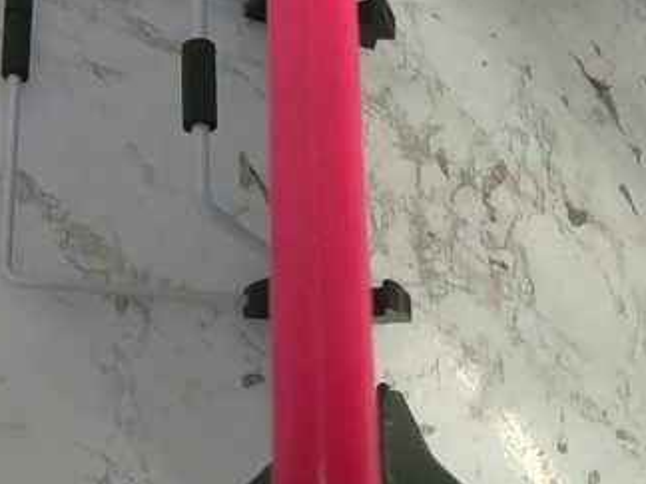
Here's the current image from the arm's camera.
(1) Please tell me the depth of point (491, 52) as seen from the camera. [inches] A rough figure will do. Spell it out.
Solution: Eighteen inches
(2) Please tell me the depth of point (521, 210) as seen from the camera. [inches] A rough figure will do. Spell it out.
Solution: Seventeen inches
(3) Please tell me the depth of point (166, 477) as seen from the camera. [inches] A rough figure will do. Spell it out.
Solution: Twelve inches
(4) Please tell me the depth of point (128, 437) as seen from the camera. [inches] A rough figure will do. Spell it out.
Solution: Twelve inches
